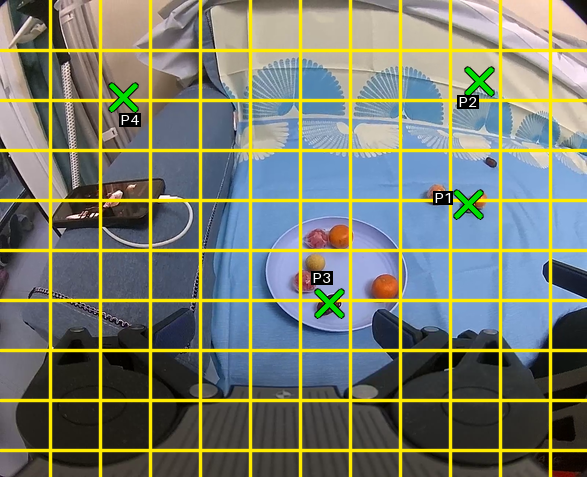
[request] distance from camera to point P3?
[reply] Approximately 34.1 cm
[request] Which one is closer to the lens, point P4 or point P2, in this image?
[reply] Point P2
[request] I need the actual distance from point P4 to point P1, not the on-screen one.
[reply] Approximately 113.1 cm
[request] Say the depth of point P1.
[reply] Approximately 44.4 cm
